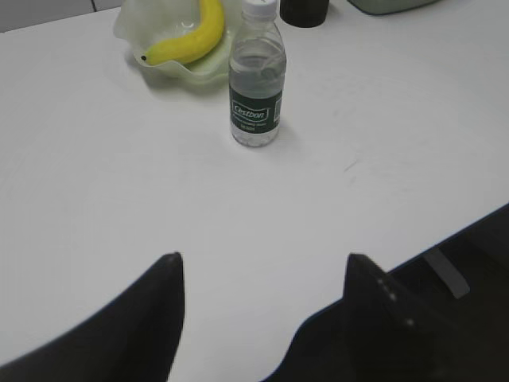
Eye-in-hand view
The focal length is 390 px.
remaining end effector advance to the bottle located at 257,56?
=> 0.299 m from the fingertips.
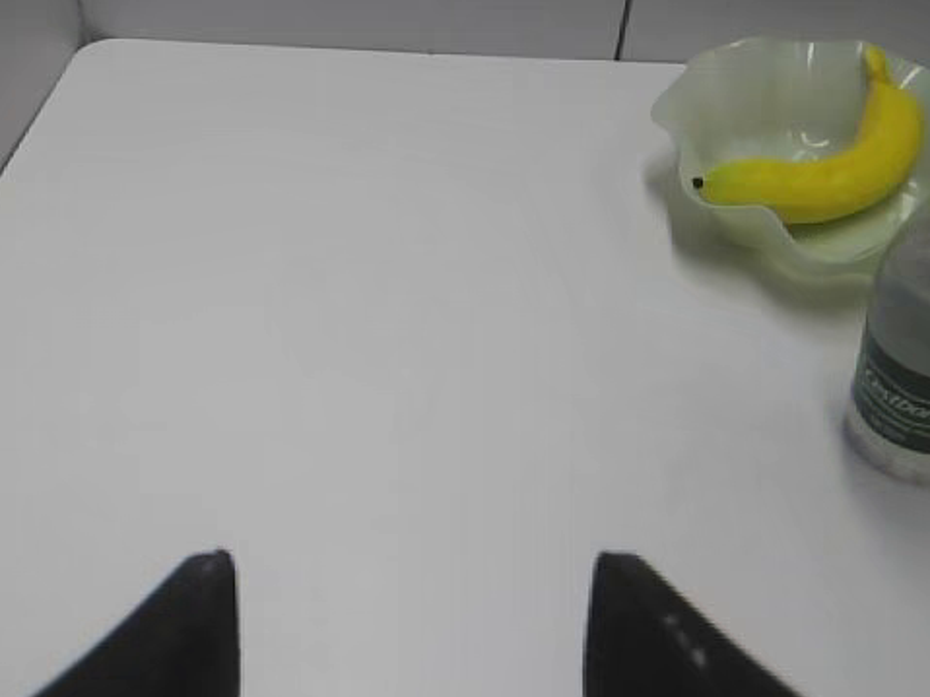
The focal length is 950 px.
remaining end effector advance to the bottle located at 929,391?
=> 0.274 m from the fingertips.
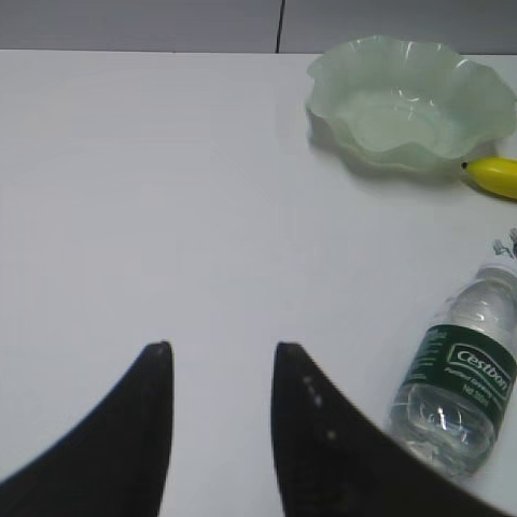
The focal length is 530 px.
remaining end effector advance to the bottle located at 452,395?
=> 0.171 m from the fingertips.
